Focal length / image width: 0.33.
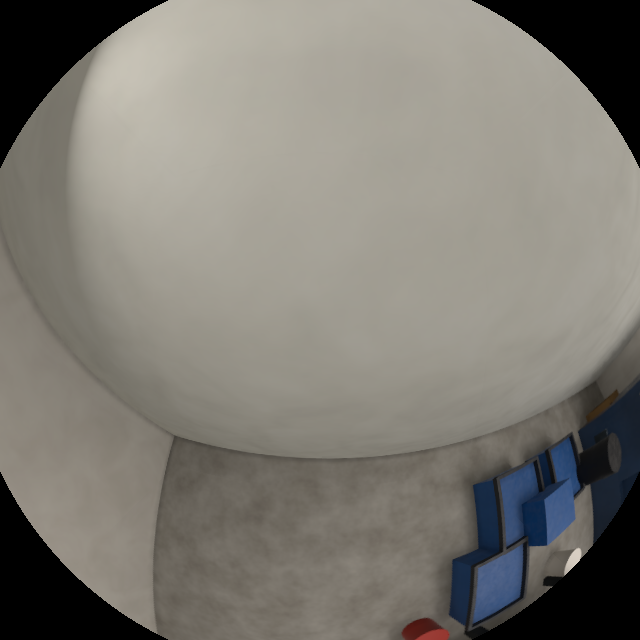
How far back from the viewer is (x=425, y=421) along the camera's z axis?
32.09 inches

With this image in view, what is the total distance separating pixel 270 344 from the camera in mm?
441

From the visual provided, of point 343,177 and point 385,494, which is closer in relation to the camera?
point 343,177

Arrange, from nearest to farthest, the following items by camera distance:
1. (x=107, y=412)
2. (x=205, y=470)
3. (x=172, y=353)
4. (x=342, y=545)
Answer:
(x=172, y=353)
(x=107, y=412)
(x=342, y=545)
(x=205, y=470)

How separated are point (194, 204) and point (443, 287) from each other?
1.369 feet

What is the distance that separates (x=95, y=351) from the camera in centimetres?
55.4

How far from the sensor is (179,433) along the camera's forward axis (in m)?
1.346

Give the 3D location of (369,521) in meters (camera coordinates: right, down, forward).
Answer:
(0.355, 1.447, 1.016)

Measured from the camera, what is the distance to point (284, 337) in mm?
424

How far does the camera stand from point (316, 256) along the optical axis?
299mm

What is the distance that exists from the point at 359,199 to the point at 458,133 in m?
0.173

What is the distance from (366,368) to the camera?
495 millimetres

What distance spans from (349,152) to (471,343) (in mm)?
483

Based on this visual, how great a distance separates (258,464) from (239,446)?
0.255 metres

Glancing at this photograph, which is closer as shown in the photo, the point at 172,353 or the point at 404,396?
the point at 172,353

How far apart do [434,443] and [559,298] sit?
135.4 cm

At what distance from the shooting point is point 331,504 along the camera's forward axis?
1.142 metres

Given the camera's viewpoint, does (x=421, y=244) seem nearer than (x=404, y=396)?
Yes

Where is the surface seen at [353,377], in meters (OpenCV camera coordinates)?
(0.085, 0.146, 0.525)

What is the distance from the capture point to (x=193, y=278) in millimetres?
325

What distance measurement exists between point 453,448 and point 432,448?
0.209 m

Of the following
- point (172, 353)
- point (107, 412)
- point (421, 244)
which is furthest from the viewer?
point (107, 412)

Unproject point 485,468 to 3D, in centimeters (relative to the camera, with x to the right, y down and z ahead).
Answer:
(143.1, 128.4, 112.3)
